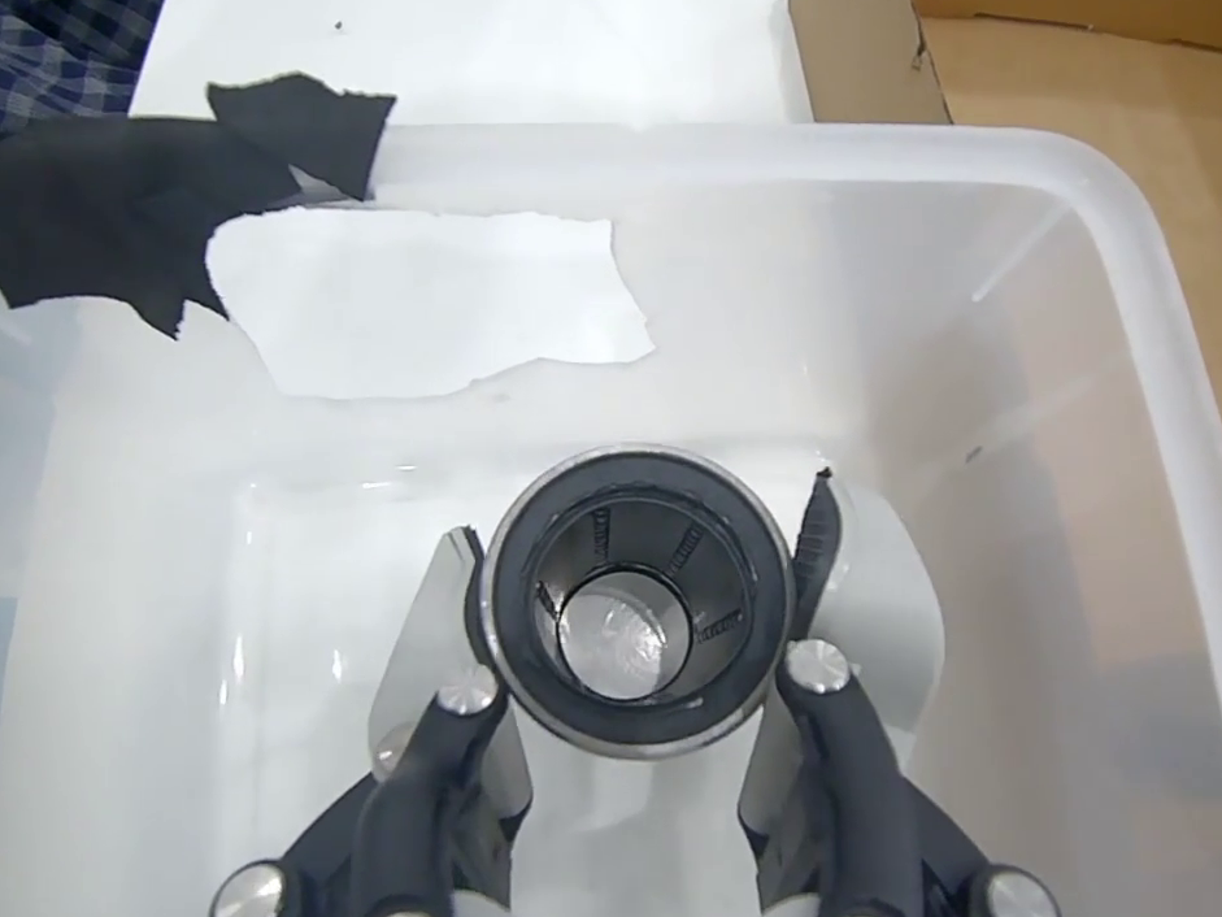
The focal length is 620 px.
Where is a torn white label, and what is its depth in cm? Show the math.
Location: (438, 300)
Edges: (226, 306), (632, 298)
Size in the image = √((632 - 226)² + (306 - 298)²) = 406 px
True size ≈ 7.0 cm
Depth = focal length × true size / size in the image = 620 × 7.0 / 406 = 10.7 cm
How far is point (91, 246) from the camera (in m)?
0.085
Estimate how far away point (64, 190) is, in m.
0.078
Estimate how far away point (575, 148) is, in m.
0.086
